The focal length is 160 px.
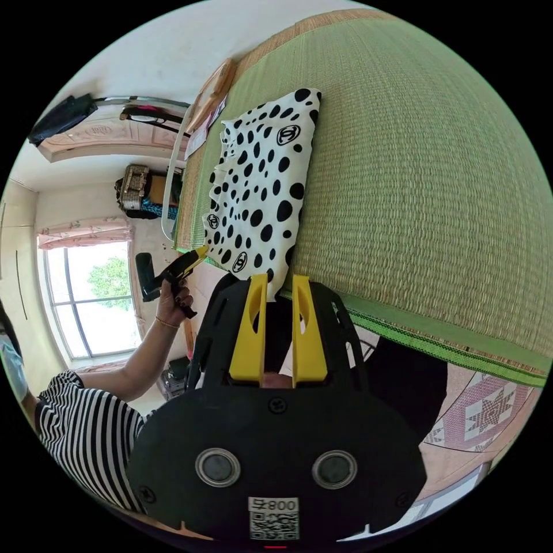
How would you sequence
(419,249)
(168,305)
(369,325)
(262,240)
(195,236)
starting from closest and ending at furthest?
(419,249) < (369,325) < (262,240) < (168,305) < (195,236)

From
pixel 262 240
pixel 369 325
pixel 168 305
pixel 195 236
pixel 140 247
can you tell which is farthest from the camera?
pixel 140 247

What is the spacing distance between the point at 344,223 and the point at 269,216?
113 millimetres

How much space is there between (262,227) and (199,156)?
658mm

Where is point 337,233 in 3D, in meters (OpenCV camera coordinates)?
(0.068, -0.055, 0.178)

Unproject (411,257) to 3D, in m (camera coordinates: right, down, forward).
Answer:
(0.123, -0.021, 0.120)

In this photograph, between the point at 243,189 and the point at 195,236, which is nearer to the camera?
the point at 243,189

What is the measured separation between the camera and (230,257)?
32.1cm

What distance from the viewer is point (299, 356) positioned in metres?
0.066

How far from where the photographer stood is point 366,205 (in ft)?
0.492

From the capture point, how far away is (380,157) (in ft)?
0.422

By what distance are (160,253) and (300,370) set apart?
130.32 inches

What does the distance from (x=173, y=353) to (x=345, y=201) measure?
4.119 meters

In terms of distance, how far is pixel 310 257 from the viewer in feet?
0.669

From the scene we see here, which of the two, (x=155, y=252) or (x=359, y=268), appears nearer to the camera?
(x=359, y=268)

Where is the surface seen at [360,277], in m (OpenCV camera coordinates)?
(0.087, -0.002, 0.158)

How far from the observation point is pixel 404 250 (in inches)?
4.90

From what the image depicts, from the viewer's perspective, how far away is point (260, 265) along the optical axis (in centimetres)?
24.8

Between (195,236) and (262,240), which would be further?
(195,236)

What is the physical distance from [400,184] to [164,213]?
1.051 metres

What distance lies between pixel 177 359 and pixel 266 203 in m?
4.117

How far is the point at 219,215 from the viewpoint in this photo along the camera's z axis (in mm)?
358

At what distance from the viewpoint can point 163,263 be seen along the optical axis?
2.588m
